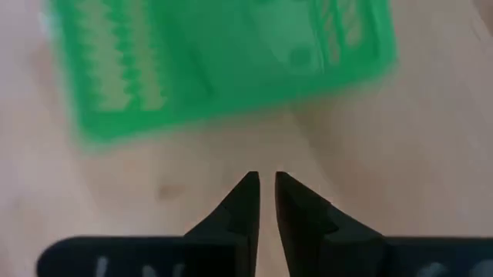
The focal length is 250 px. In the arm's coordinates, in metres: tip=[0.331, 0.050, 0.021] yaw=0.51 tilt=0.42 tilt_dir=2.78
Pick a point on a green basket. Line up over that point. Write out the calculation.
Green basket: pixel (175, 61)
Spot straight below the gripper: (279, 170)
Error right in the image ≈ -0.057 m
Error up in the image ≈ 0.060 m
Image right, in the arm's axes = (cos(yaw), sin(yaw)) = (cos(0.51), sin(0.51)) = (0.873, 0.488)
Image up, in the arm's axes = (-sin(yaw), cos(yaw)) = (-0.488, 0.873)
Move = error right × image right + error up × image up = -0.057 × (0.873, 0.488) + 0.060 × (-0.488, 0.873) = (-0.079, 0.025) m
Target = tip + move = (0.331, 0.050) + (-0.079, 0.025) = (0.252, 0.075) m
Length of the move = √((-0.079)² + 0.025²) = 0.083 m
Lined up before moving (within 0.02 m)? 0.083 ≥ 0.02, so no
